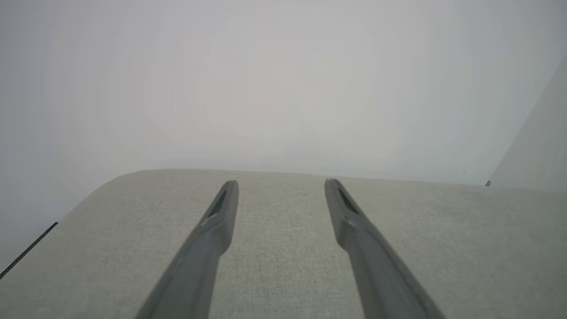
The surface at <132, 240> appears at a camera distance of 24.2 cm.
Along the camera's viewing axis, the surface at <132, 141> is 48.0 cm out.
Seen from the camera, the surface at <340, 59> lies at a depth of 44.6 cm.
Looking at the surface at <356, 47> and the surface at <181, 184>, the camera sits closer to the surface at <181, 184>.
Along the camera's viewing axis, the surface at <484, 293> is 20.5 cm out.
